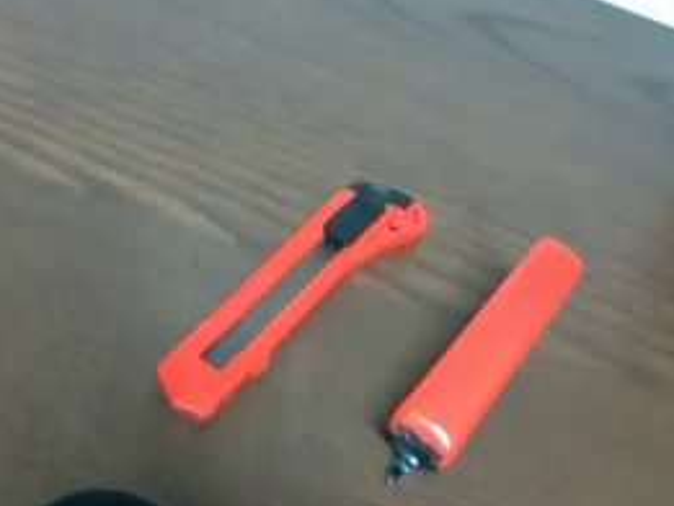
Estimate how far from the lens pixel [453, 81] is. 45.2 cm
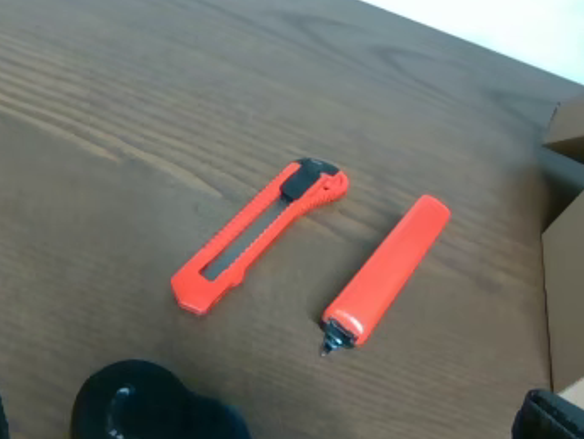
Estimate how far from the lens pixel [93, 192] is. 28.9 cm
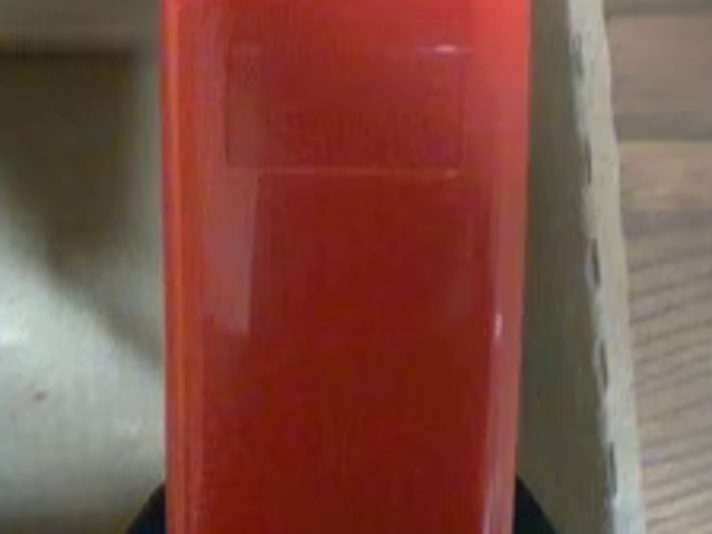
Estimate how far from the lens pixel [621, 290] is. 10.0 cm
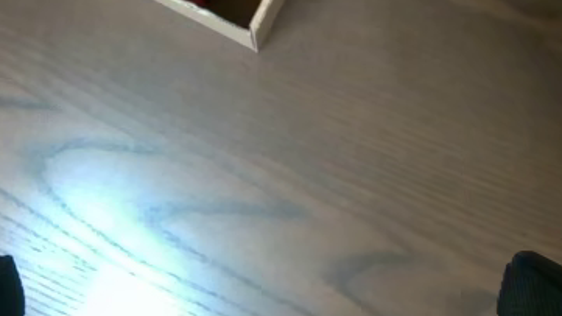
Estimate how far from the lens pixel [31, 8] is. 35.0 cm
